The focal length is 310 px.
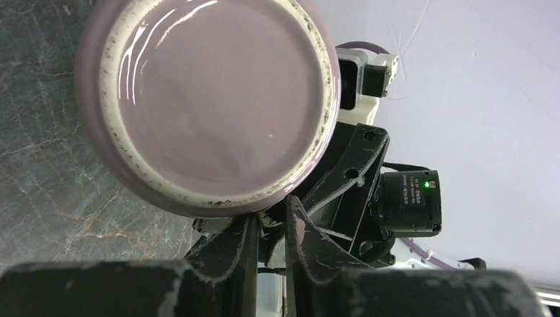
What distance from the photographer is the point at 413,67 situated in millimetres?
596

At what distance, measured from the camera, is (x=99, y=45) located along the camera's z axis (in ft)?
0.293

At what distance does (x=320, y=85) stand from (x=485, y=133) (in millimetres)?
632

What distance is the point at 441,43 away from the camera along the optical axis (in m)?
0.574

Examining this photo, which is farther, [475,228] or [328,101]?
[475,228]

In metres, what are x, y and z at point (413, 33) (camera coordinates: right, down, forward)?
(0.242, -0.227, 0.577)

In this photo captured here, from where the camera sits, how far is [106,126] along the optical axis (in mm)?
93

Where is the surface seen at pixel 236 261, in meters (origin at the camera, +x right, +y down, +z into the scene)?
(-0.011, 0.026, 0.077)

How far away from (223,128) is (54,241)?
14.2 cm

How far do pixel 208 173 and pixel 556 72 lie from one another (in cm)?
69.6

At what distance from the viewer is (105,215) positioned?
0.210m

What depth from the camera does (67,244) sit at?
181 millimetres

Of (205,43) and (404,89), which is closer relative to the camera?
(205,43)

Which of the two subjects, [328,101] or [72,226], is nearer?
[328,101]

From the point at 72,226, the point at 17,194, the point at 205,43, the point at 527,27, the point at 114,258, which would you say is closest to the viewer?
the point at 205,43

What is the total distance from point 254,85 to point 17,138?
5.11 inches

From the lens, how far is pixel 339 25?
1.949 feet

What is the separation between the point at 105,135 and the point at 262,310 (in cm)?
67.5

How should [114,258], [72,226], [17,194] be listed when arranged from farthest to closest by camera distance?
[114,258]
[72,226]
[17,194]

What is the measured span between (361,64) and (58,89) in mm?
195

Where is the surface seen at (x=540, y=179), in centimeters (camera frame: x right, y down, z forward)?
(51.1, 4.2, 61.6)

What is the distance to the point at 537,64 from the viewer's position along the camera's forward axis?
0.556 meters

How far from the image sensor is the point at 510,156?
0.614 metres
